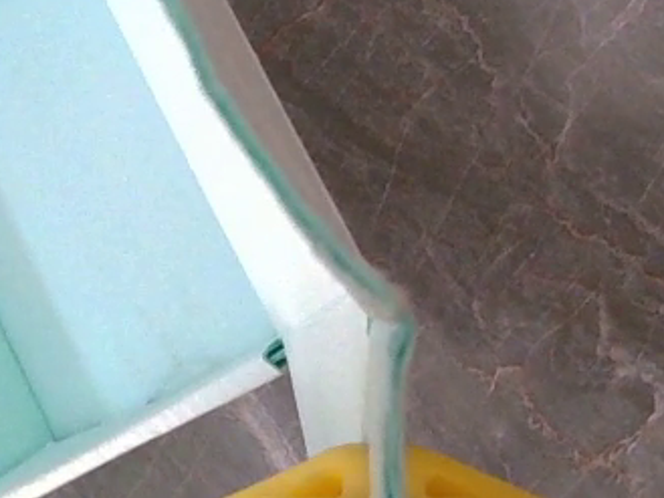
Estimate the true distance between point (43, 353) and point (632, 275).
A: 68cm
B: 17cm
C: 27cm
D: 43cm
B
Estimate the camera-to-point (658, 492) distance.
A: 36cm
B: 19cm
B
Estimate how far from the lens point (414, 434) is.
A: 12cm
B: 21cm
B
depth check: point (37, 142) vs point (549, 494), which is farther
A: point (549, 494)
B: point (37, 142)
B
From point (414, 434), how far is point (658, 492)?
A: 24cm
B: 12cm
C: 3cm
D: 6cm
D
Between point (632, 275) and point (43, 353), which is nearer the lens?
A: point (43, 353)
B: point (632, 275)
B
